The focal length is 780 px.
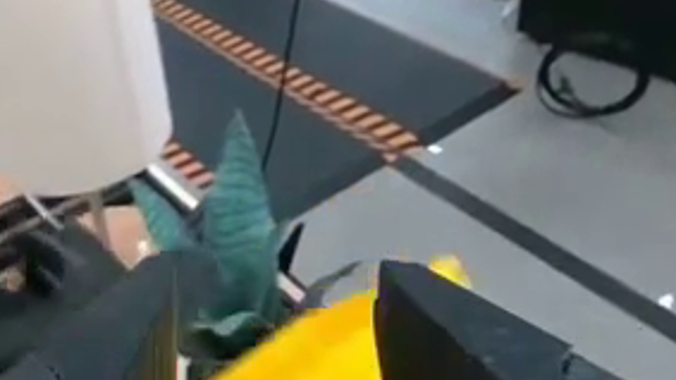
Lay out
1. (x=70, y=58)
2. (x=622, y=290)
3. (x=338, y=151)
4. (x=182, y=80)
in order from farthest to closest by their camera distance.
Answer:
(x=182, y=80)
(x=338, y=151)
(x=622, y=290)
(x=70, y=58)

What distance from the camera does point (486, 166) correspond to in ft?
7.17

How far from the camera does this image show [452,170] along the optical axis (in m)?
2.17

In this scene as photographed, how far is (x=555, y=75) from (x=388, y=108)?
1.729 ft

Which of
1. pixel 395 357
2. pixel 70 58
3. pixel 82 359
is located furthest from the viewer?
pixel 70 58

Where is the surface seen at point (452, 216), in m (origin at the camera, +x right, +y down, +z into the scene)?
(0.276, 0.063, 2.023)

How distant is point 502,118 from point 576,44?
1.259 ft

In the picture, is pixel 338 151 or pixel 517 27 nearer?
pixel 338 151

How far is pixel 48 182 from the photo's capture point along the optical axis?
0.56m

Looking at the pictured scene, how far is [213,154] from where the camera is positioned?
2.21 meters

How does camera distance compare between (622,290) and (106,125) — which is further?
(622,290)

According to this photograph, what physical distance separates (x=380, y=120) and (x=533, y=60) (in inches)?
23.10

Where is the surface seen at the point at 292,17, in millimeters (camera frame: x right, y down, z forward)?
(-168, -614, 2763)

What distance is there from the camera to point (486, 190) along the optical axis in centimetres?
210.6

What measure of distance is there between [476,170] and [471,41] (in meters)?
0.70

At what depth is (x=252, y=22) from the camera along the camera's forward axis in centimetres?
281.7

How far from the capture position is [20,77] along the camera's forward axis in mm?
507

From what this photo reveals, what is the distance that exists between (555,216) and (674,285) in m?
0.30

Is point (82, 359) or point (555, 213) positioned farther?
point (555, 213)

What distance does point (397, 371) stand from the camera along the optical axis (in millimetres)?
101

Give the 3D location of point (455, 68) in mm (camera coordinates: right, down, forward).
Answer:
(363, -393, 2567)

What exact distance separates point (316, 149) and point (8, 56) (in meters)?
1.75

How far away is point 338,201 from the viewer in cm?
207.2
